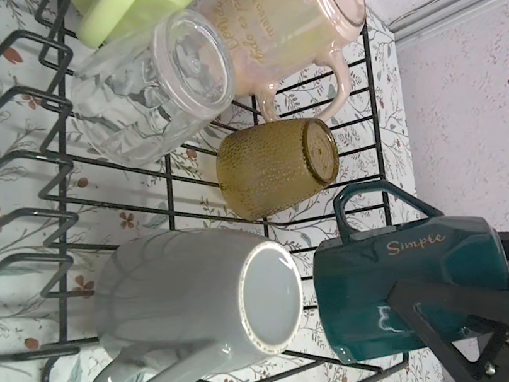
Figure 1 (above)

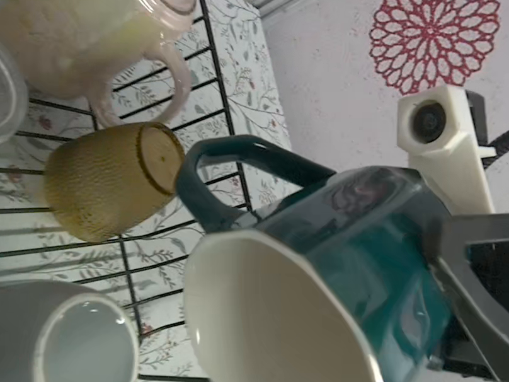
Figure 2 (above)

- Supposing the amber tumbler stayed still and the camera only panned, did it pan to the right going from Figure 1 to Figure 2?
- Yes
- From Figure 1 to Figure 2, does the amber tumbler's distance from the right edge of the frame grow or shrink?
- Grow
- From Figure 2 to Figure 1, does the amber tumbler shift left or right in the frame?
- Right
